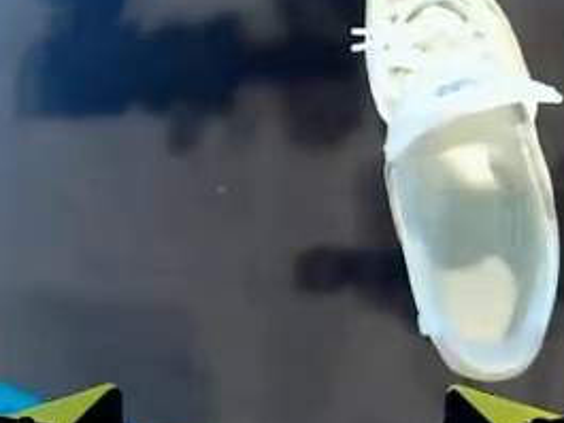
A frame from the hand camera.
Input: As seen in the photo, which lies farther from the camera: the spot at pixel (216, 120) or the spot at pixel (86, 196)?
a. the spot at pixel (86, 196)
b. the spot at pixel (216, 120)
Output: a
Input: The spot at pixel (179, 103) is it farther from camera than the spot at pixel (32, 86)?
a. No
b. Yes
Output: a
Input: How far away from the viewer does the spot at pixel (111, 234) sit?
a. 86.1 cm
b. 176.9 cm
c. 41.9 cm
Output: c
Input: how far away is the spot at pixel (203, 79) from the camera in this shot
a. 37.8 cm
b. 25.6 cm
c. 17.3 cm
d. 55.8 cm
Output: a
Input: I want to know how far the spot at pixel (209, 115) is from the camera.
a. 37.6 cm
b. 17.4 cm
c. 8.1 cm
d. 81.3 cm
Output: a
